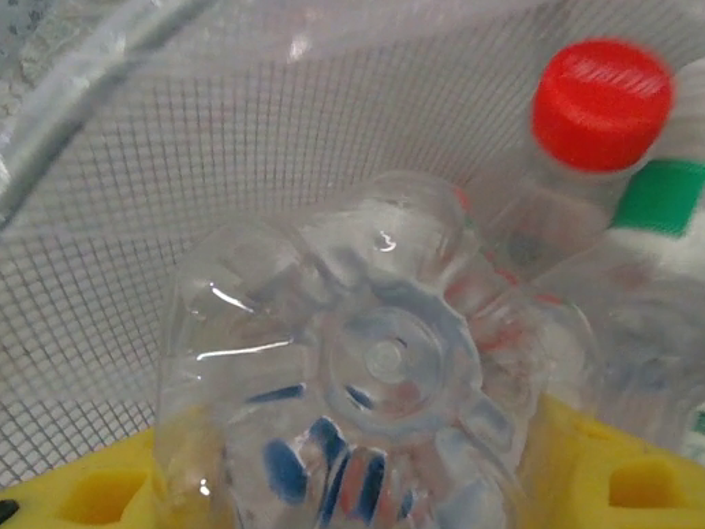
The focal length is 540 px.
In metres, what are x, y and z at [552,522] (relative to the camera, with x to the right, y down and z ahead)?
(0.023, 0.030, 0.062)

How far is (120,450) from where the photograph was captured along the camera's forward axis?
75 mm

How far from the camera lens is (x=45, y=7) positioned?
2.249 feet

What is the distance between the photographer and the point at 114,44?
112 millimetres

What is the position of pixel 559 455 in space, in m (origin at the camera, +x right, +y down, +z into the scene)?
(0.028, 0.026, 0.073)

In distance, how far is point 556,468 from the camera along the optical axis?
0.235ft

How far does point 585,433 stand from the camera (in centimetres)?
7.6

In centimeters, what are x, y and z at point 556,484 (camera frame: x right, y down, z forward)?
(2.7, 2.9, 7.0)

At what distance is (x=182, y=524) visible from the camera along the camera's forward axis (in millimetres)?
62

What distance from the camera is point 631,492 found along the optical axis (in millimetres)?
66

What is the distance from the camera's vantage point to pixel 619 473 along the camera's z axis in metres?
0.068

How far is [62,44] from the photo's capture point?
604 mm
